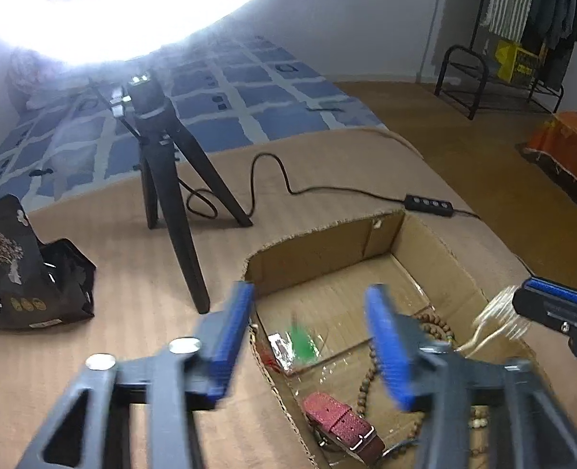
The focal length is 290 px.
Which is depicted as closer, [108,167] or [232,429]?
[232,429]

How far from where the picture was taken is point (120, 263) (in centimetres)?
28.8

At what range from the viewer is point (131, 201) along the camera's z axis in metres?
0.351

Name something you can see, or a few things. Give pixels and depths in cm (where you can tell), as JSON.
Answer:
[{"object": "brown bead string", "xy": [367, 384]}, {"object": "green pendant", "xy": [302, 341], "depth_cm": 23.5}, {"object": "pale bead necklace", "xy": [496, 325]}, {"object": "black tripod", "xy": [169, 181], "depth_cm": 20.7}, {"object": "red-strapped watch", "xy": [340, 420], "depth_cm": 14.8}, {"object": "open cardboard box", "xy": [326, 243], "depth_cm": 25.6}]

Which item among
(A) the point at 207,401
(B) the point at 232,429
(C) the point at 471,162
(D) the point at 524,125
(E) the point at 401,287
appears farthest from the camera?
(D) the point at 524,125

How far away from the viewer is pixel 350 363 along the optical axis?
8.77 inches

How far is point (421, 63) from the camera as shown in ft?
5.208

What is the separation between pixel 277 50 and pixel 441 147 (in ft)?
2.596

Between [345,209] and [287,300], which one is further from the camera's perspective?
[345,209]

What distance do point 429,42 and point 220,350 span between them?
6.925 feet

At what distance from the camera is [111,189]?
0.363 meters

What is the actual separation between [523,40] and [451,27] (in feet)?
1.935

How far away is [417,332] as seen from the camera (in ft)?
0.279

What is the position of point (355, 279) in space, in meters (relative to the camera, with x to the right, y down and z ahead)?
(0.064, 0.044, 0.279)

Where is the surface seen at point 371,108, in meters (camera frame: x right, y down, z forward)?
(0.403, -0.620, 1.315)

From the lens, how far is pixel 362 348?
23.1 cm

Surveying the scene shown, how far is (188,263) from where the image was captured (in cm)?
24.2

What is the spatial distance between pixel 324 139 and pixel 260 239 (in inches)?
9.01
